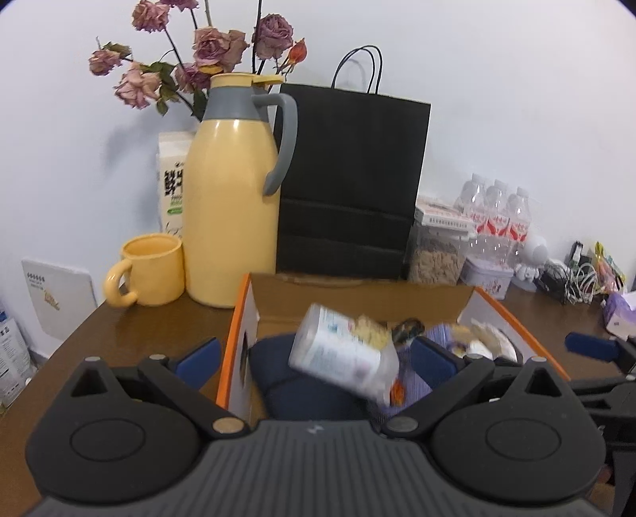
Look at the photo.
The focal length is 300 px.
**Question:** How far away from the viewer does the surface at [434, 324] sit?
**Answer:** 41.6 cm

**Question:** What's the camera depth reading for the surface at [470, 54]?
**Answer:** 45.0 cm

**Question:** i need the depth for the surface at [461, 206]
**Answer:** 57.0 cm

